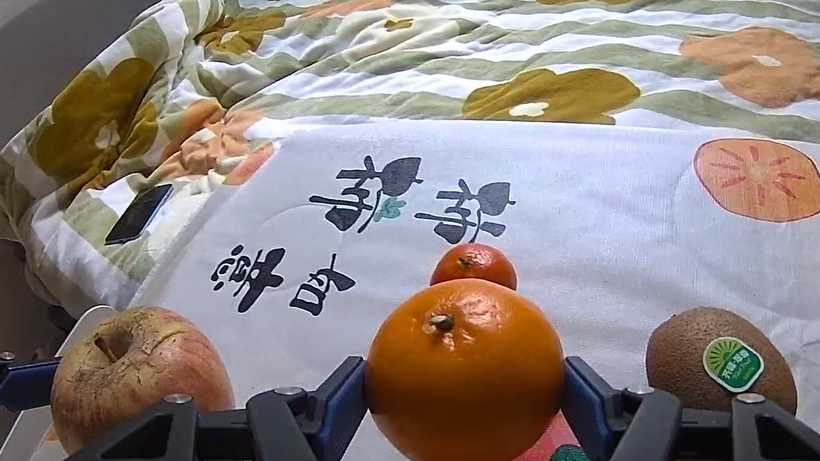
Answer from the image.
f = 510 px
Q1. If the image were mirrored left to right before planning, on which side, right or left, would the kiwi appear?
A1. left

Q2. If the camera faces along -z, as in OpenGL, which would have the smaller z coordinate, the small tangerine near (474, 265) or the kiwi?
A2. the small tangerine

Q3. Relative to the small tangerine near (474, 265), does the kiwi belong to the background or the foreground of the shot?
A3. the foreground

Q4. If this photo were printed as a transparency, would the kiwi appear on the right or left when viewed face-down?
A4. left

Q5. If you cropped rows off the bottom of the photo one at a time, which of the small tangerine near (474, 265) or the large orange near (465, 376) would disappear first?
A5. the large orange

